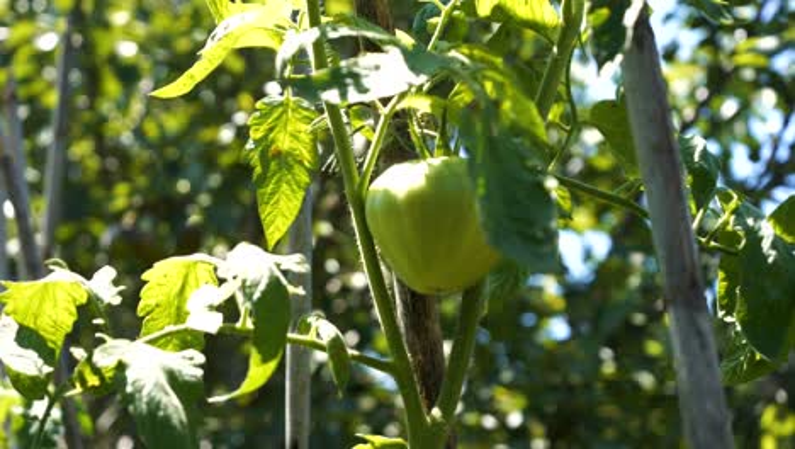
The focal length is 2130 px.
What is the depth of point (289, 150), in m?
1.163
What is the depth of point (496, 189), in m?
0.968
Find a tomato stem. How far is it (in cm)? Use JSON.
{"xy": [461, 351], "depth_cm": 109.2}
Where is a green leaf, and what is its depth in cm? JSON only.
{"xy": [362, 67], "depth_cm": 100.3}
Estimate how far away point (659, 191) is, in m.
0.929
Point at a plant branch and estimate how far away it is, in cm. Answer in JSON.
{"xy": [289, 339], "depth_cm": 108.1}
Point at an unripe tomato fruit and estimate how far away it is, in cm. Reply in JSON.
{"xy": [428, 225], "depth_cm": 106.2}
